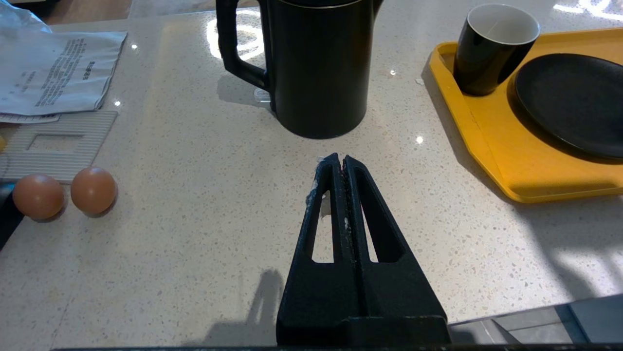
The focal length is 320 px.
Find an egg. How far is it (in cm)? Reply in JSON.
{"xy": [37, 191], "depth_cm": 36.2}
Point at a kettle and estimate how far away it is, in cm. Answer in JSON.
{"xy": [317, 30], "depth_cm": 31.3}
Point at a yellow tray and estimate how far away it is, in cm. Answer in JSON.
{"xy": [537, 173], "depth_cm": 40.9}
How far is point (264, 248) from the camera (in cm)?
35.9
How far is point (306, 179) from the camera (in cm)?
40.7
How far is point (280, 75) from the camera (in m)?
0.379
